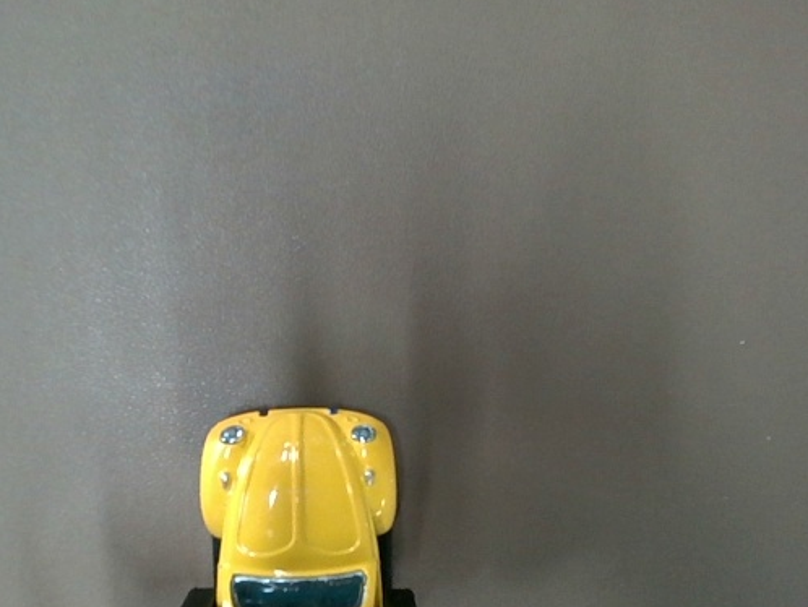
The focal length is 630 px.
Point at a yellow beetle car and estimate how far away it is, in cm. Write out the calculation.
Pixel: (296, 479)
Opposite edges: (216, 587), (380, 587)
Size in pixels = 380 - 216 = 164 px
True size ≈ 3.5 cm
Distance from the camera = focal length * true size / size in pixels = 630 * 3.5 / 164 = 13.4 cm
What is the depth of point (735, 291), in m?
0.164
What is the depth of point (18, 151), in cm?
15.4
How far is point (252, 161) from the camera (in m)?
0.156
